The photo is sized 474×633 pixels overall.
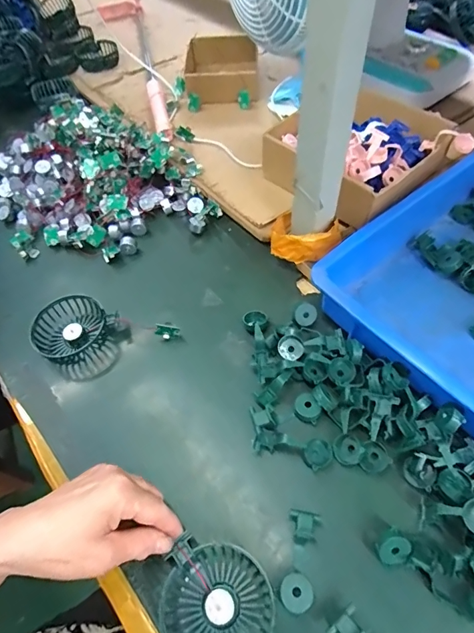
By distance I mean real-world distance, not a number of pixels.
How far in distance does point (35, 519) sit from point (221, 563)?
0.531 ft

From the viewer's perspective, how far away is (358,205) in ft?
1.641

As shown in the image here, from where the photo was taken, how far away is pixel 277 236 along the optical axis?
506mm

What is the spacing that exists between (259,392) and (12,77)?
31.81 inches

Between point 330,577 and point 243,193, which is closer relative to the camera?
point 330,577

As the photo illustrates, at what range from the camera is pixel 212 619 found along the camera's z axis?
0.324 meters

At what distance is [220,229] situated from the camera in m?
0.592

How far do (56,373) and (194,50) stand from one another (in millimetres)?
683

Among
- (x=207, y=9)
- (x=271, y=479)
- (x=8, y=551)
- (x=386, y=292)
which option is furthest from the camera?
(x=207, y=9)

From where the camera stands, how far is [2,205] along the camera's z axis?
0.628m

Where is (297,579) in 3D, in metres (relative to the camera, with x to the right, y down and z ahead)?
(0.051, 0.221, 0.337)

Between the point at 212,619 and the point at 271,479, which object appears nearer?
the point at 212,619

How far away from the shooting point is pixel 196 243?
58.3cm

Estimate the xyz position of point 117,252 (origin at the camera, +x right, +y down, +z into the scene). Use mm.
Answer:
(-169, -90, 566)

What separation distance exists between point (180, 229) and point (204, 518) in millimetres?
398

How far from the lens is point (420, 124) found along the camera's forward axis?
2.041 feet

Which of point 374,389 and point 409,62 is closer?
point 374,389

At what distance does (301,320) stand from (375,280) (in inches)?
4.59

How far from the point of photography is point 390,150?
55.0cm

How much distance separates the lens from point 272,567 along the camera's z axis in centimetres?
35.3

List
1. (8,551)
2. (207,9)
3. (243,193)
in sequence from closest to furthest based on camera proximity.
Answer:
(8,551)
(243,193)
(207,9)

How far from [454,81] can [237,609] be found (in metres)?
0.826

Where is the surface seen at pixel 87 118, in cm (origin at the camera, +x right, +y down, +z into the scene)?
(-22.9, -30.3, 61.5)
